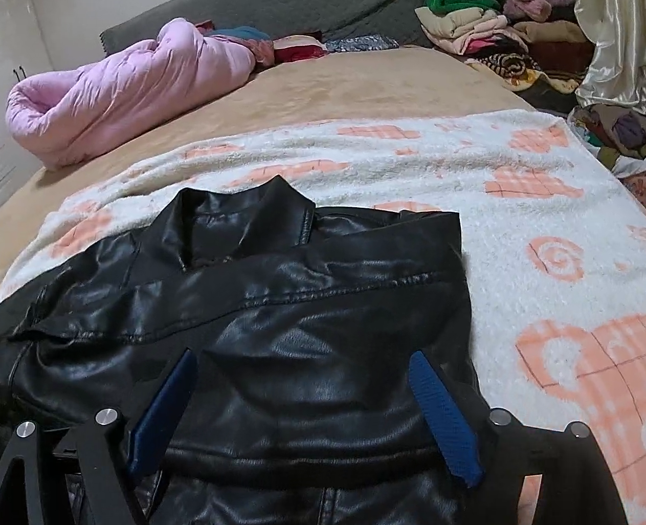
- What's the depth to the spot at <502, 135>?
- Depth: 44.2 centimeters.
- The spot at <318, 449>: more than 20 centimeters from the lens or not?
- nope
- Can you tell how far the spot at <482, 83> is from the camera?
- I'd say 72.0 centimeters.
- What distance separates the spot at <111, 79> from the camera?
- It's 65.3 centimeters away.
